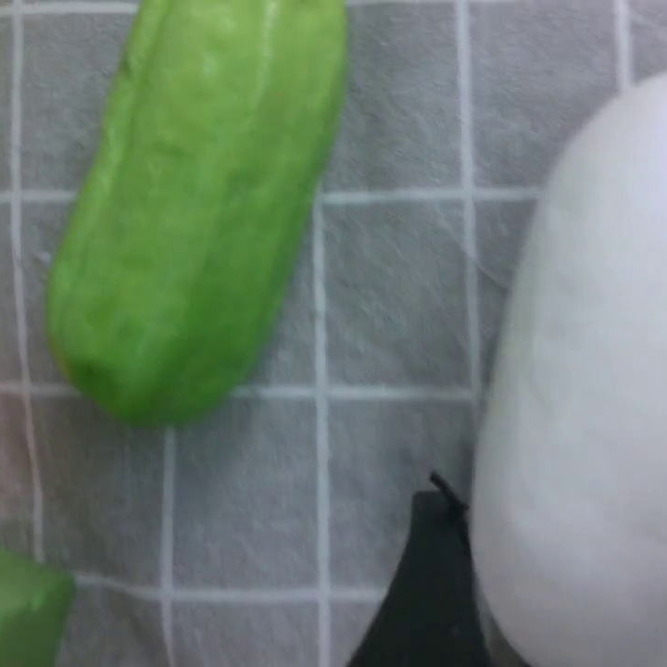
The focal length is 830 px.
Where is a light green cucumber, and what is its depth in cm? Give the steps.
Location: (171, 267)
Opposite edges: (93, 162), (304, 233)
Size in the image = sqrt((304 - 93)^2 + (233 - 162)^2) = 223 px
Physical size: about 4.9 cm
Distance from the camera = focal length * physical size / size in the image = 830 * 4.9 / 223 = 18.2 cm
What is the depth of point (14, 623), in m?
0.20
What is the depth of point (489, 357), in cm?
21.3
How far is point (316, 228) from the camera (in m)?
0.22
